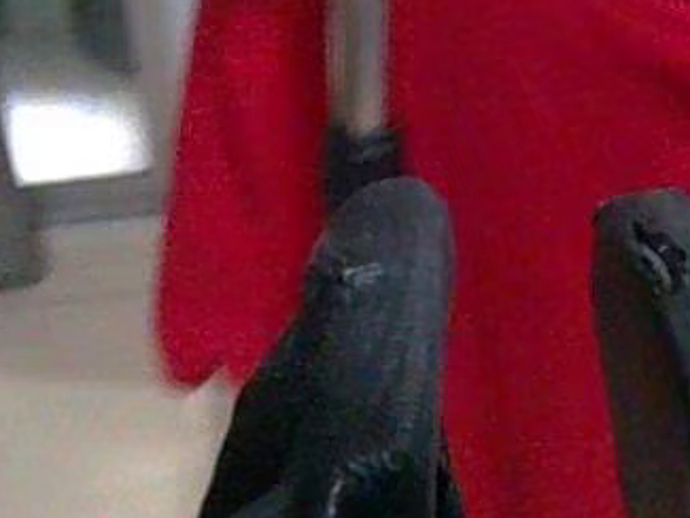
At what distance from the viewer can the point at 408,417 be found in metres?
0.065

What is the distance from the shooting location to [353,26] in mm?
256

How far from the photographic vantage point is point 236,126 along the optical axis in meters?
0.349

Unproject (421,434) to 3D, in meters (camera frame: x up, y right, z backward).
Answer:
(-0.013, 0.006, -0.064)

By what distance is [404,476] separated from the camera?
6.2 centimetres

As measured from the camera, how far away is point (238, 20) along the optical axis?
329mm

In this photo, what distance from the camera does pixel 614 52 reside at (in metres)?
0.260

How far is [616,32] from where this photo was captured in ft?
0.845

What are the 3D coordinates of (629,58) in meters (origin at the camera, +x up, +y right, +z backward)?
(0.063, 0.089, -0.258)

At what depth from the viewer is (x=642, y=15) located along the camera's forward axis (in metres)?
0.252

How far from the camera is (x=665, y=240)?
2.97 inches
